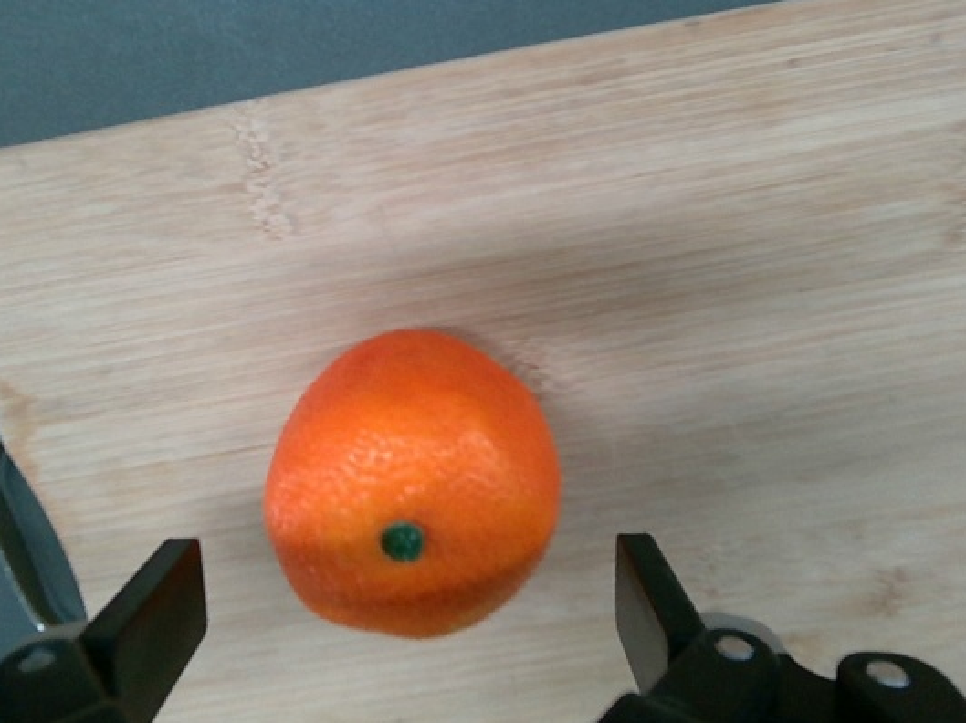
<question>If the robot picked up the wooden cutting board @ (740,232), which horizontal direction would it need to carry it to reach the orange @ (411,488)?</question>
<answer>Left</answer>
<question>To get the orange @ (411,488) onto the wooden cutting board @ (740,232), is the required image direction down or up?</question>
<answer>Up</answer>
